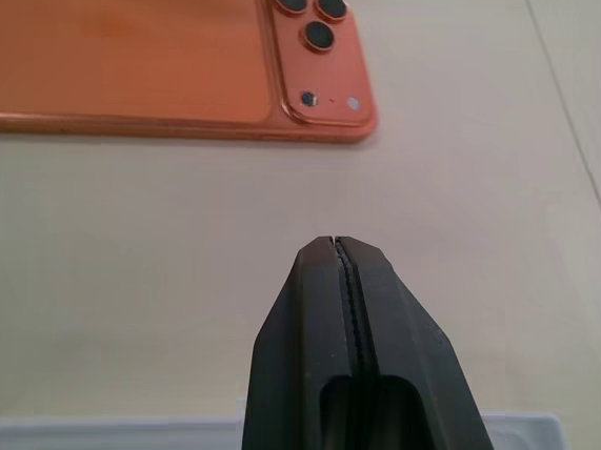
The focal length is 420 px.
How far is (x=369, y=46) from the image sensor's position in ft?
0.703

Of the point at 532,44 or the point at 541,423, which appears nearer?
the point at 541,423

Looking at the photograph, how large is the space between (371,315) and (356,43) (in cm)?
16.2

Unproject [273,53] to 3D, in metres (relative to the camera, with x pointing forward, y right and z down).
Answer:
(0.176, -0.012, -0.073)

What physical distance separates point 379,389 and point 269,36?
16.1 cm

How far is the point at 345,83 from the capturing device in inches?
7.25

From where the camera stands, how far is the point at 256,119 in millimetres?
167

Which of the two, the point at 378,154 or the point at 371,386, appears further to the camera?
the point at 378,154

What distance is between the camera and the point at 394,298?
71mm

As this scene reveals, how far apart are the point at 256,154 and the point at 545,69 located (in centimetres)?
20.4

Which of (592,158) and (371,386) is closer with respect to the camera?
(371,386)

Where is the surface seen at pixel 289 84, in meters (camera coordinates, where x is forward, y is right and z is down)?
(0.173, -0.004, -0.059)

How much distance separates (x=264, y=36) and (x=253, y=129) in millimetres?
45

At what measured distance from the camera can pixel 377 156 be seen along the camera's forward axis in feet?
0.626

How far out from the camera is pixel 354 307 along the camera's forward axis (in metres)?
0.070

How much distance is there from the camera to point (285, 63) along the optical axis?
0.576 feet

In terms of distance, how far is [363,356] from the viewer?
6.2 cm

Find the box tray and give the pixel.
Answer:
(93,440)
